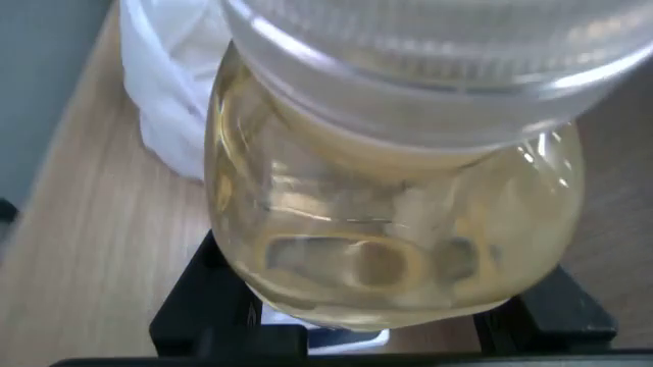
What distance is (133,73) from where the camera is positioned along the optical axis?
0.851 ft

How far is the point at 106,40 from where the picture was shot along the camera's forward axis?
316mm

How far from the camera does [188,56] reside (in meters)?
0.307

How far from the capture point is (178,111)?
0.855ft

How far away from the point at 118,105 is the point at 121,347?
19.6cm

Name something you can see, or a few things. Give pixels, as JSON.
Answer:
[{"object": "bottle", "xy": [393, 194]}]

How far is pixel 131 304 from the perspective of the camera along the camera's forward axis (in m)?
0.192

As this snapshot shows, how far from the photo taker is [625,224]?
0.260m

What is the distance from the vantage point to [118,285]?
194mm

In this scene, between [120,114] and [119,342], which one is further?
[120,114]

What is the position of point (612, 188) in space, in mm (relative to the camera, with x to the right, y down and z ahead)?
(232, 5, 267)

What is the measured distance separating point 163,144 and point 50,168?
7.6 cm

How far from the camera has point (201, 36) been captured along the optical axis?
0.313 m

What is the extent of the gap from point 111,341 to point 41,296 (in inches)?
1.71

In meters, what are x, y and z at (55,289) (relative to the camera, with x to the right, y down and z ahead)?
(-0.146, 0.058, 0.179)

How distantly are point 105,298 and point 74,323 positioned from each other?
0.018 m
